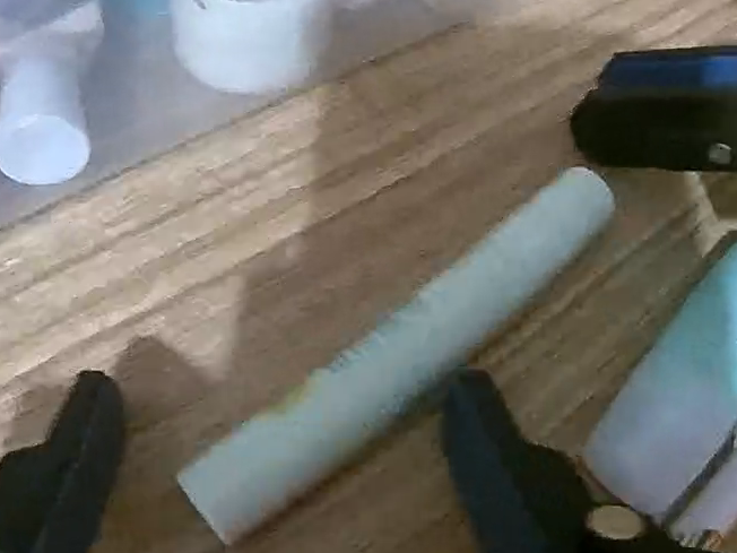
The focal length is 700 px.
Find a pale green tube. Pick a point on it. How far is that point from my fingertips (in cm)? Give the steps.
Where the fingertips would meet: pixel (284, 391), depth ≈ 13.1 cm
Pale green tube: pixel (301, 441), depth ≈ 11.1 cm
Ahead = object depth - fingertip depth = 11.1 - 13.1 = -2.0 cm
Right of the fingertips ≈ 0.3 cm
Down from the fingertips ≈ 0.3 cm
Straight-line distance = sqrt(ahead^2 + right^2 + down^2) = sqrt((-2.0)^2 + 0.3^2 + 0.3^2) = 2.0 cm
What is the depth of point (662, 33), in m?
0.195
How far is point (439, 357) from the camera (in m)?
0.122
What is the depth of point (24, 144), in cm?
12.9
